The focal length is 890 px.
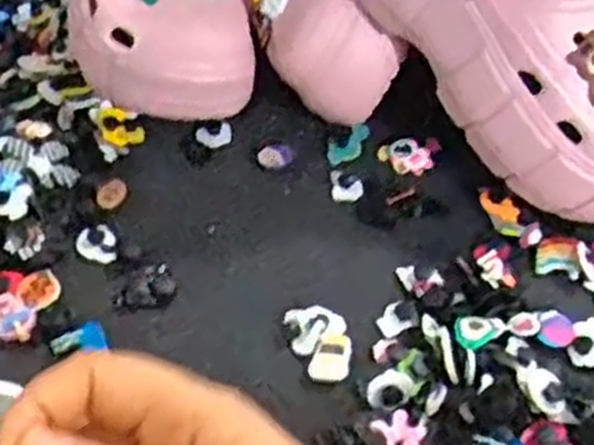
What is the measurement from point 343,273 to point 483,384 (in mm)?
117

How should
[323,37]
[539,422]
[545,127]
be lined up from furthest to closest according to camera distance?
[323,37] > [545,127] > [539,422]

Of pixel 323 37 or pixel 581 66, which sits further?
pixel 323 37

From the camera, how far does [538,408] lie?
1.486ft

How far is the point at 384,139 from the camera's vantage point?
61.2 cm

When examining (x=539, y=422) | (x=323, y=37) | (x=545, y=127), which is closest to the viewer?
(x=539, y=422)

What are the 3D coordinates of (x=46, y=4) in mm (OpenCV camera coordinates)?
(-200, -176, 731)

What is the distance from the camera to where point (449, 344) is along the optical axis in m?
0.476

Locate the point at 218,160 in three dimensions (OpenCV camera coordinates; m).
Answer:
(-0.052, -0.041, 0.604)

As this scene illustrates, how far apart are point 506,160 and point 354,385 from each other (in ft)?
0.552

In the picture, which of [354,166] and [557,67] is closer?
[557,67]

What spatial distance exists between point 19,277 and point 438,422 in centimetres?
25.0

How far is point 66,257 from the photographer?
0.537 m

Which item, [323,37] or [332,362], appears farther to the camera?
[323,37]

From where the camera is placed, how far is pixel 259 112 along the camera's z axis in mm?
627

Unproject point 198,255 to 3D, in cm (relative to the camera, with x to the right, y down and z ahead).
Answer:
(-5.9, 2.0, 53.7)

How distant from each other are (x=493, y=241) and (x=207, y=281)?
0.580 ft

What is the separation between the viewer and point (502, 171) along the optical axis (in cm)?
53.8

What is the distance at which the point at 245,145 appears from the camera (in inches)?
24.06

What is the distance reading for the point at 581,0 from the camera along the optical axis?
501 millimetres

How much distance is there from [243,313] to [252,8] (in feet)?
0.745

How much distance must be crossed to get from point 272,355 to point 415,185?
159 millimetres

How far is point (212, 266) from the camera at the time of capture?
53.2 centimetres
